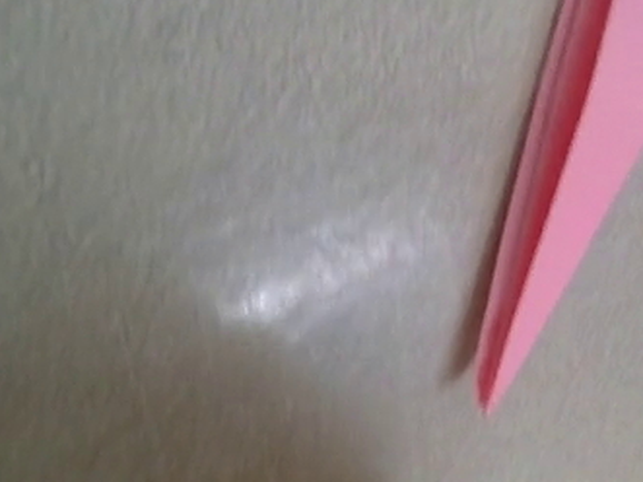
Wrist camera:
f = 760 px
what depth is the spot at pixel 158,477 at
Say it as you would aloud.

Three inches.

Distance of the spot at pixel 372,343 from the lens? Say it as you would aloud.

Three inches.

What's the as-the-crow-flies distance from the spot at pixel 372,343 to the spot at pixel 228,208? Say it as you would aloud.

One inch.

